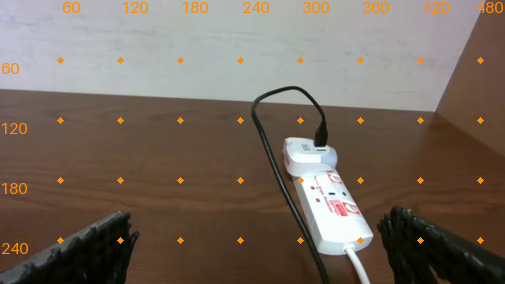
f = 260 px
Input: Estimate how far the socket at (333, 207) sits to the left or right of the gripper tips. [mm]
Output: 98 millimetres to the right.
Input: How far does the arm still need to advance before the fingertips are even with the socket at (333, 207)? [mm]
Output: About 173 millimetres.
